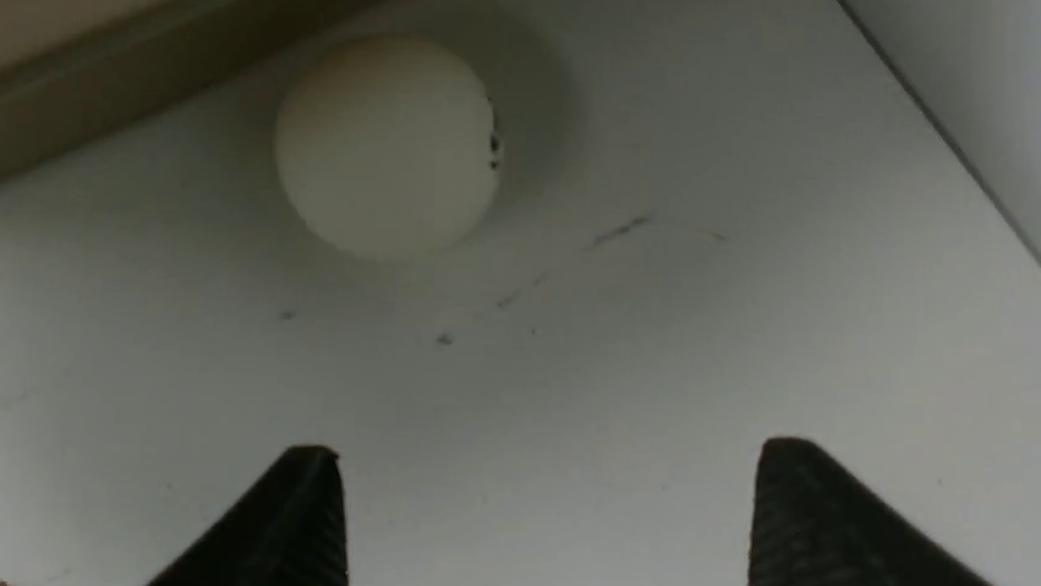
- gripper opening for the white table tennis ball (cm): 3.9
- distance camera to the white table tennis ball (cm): 19.3
